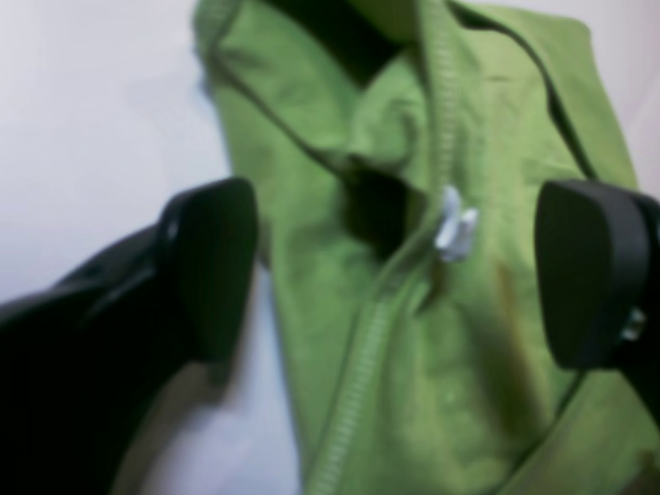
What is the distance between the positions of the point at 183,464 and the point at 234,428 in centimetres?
1.4

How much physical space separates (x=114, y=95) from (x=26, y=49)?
0.066 ft

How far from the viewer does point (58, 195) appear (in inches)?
4.61

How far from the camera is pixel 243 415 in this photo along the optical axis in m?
0.125

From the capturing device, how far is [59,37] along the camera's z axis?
0.122m

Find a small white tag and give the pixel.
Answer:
(456,232)

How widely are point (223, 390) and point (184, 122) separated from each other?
74 mm

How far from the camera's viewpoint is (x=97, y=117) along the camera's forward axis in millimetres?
123

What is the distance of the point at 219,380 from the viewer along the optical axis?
0.125 metres

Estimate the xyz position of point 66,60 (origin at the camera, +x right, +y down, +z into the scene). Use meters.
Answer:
(-0.066, -0.048, 0.122)

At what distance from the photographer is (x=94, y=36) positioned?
0.412 ft

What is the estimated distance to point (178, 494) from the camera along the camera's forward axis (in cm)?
11.7

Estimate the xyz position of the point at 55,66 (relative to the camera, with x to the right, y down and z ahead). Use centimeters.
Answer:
(-6.8, -4.6, 12.1)

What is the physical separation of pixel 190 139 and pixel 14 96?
3.9 centimetres

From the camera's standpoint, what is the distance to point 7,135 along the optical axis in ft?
0.375
